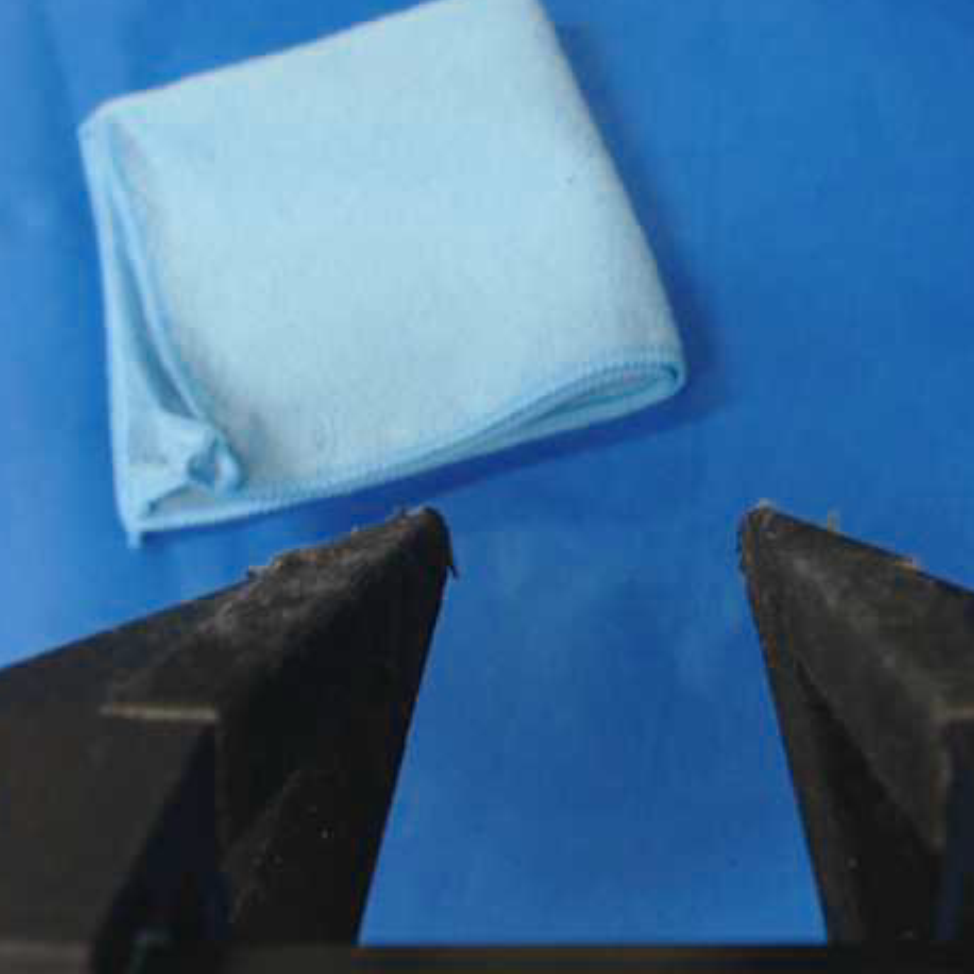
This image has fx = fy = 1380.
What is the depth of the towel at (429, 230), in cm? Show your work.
Physical size ≈ 14.1 cm
Edge pixels: (105, 322), (617, 178)
Size in the image = √((617 - 105)² + (322 - 178)²) = 532 px
Distance from the camera = focal length · physical size / size in the image = 1380 · 14.1 / 532 = 36.6 cm
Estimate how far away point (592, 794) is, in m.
0.311
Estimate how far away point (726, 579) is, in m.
0.333
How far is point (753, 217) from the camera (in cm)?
38.0
